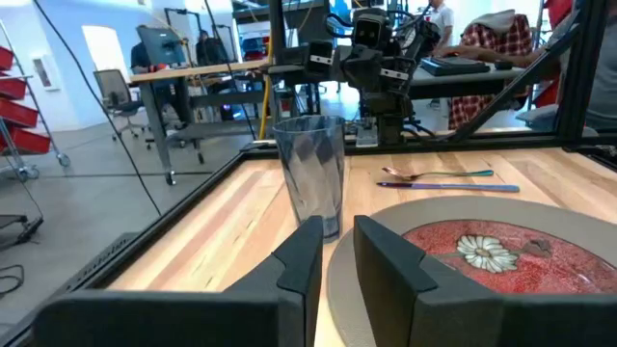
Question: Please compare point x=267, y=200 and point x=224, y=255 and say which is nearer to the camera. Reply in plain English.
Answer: Of point x=267, y=200 and point x=224, y=255, the shallower in depth is point x=224, y=255.

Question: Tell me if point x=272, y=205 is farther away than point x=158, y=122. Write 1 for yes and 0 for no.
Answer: 0

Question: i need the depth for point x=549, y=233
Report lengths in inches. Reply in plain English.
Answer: Relative to the camera, point x=549, y=233 sits at a depth of 14.6 inches.

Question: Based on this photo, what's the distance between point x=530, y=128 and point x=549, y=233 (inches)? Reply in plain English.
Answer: The estimated distance from point x=549, y=233 to point x=530, y=128 is 20.1 inches.

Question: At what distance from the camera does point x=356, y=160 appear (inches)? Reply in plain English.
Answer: Point x=356, y=160 sits 27.2 inches from the camera.

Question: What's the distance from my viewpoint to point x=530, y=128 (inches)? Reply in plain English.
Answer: From the lens, point x=530, y=128 is about 30.3 inches away.

